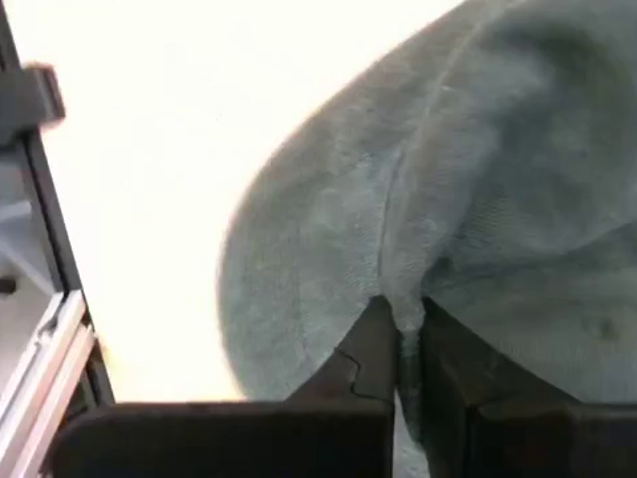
What is the depth value of the point at (283,312)?
1. 23cm 2. 13cm
=> 2
Camera distance of the point at (417,298)?
1. 10cm 2. 5cm 3. 7cm 4. 3cm
=> 1
Which has more distance from the camera: the point at (339,295) or the point at (109,320)?
1. the point at (339,295) 2. the point at (109,320)
=> 2
Find the distance between the point at (339,295) and the point at (615,36).
1. 18cm 2. 10cm
=> 2
